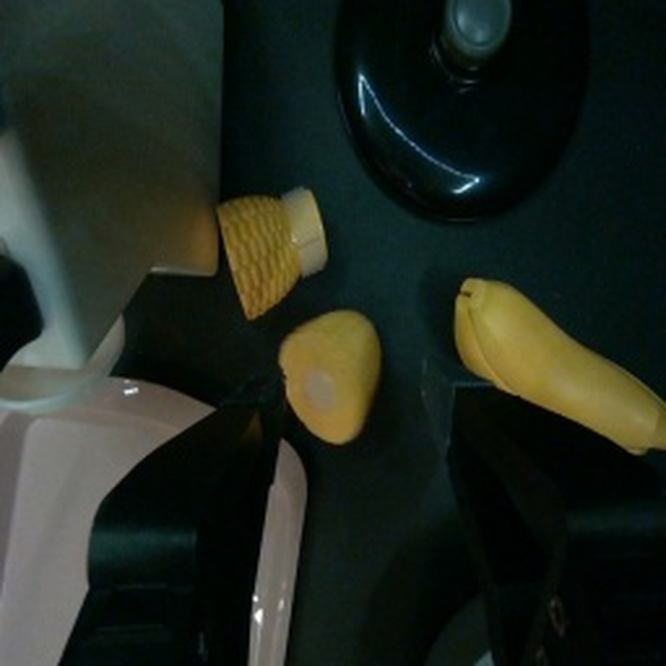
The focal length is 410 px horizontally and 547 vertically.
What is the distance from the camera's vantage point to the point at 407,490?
20.6 centimetres

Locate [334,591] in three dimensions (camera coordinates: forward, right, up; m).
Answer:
(0.208, 0.000, -0.100)

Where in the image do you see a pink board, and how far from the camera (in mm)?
(61, 500), 211 mm

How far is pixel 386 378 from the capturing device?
0.206m

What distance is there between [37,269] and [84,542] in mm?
167

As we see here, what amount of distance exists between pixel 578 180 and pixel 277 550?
0.669 feet

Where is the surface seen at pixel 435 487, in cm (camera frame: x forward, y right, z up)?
(20.5, 5.1, -5.9)

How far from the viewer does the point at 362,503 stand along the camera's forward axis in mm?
207

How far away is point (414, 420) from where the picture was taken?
0.205 metres

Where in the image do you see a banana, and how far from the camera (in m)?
[560, 365], 0.172 m

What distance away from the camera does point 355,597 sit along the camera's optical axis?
0.681 ft

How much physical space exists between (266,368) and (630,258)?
0.185 meters

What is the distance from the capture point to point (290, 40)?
207mm

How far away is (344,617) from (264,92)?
205mm

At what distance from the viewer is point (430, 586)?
0.676ft

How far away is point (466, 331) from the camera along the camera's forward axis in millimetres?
176

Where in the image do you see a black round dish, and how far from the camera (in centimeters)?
(430,131), 19.2 centimeters
